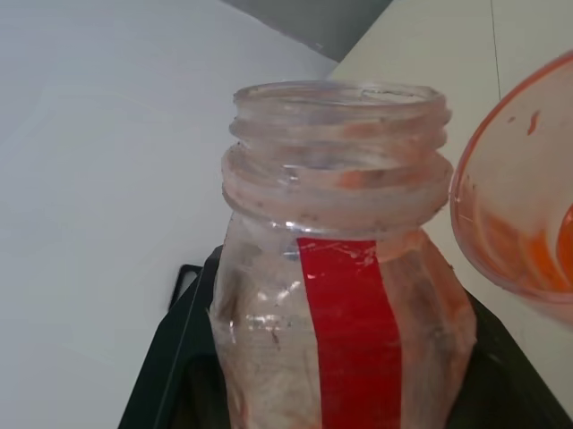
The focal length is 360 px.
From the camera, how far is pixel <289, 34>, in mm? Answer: It's roughly 802 millimeters from the lens.
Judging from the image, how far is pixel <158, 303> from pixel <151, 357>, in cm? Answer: That's roughly 49.6 centimeters.
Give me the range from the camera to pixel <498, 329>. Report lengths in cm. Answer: 6.8 centimeters.
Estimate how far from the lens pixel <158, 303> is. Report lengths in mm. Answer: 517 millimeters, roughly.
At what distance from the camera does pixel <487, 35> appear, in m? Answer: The camera is 0.355 meters from pixel <487, 35>.
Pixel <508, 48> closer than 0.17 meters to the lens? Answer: no
